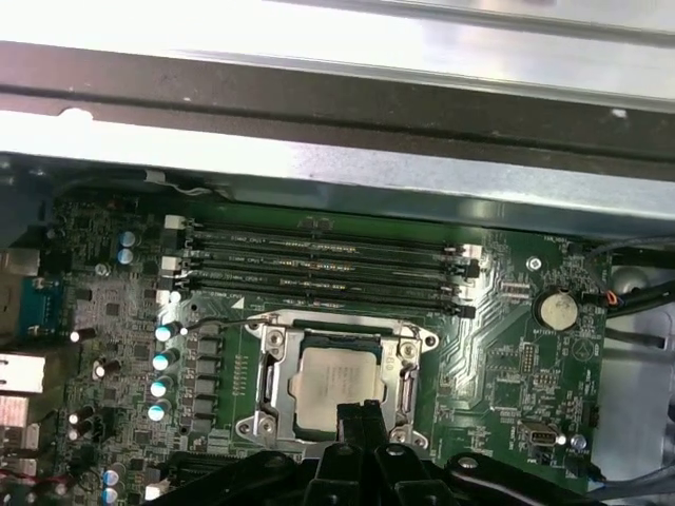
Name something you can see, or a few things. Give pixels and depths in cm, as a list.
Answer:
- lowered cpu cover (277, 372): 21.3 cm

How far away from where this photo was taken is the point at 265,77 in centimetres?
7.0

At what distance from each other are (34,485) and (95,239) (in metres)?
0.126

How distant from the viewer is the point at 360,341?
0.218 m

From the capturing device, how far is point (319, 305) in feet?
0.723

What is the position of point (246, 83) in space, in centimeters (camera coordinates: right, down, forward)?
(-1.5, -2.9, 7.0)

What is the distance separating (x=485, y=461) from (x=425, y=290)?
0.119 m

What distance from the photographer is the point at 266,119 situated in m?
0.072

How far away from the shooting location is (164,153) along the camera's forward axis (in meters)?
0.072

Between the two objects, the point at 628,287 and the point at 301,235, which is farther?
the point at 628,287

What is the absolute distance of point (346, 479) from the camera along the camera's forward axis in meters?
0.097

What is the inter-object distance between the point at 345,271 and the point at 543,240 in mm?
108

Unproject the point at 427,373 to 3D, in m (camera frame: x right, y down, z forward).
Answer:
(0.049, 0.062, 0.224)

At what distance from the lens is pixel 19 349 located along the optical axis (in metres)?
0.195

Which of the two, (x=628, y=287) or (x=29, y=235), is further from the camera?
(x=628, y=287)

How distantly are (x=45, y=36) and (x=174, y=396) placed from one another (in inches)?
8.60

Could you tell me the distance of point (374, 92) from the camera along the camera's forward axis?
71 mm

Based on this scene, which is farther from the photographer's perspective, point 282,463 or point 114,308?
point 114,308
